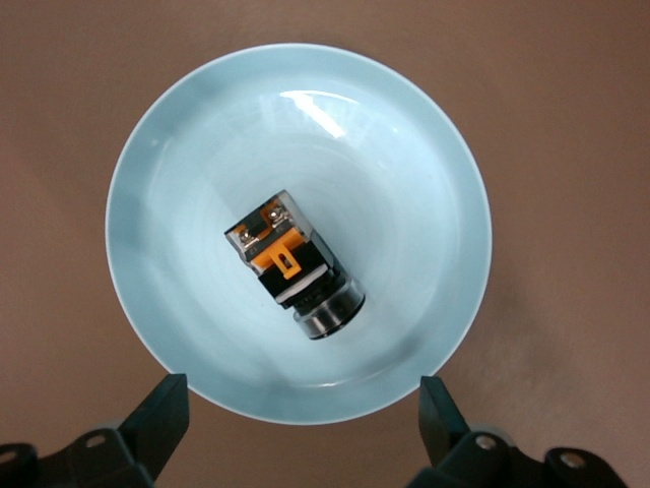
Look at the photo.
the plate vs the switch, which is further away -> the plate
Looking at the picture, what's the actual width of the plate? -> 0.185 m
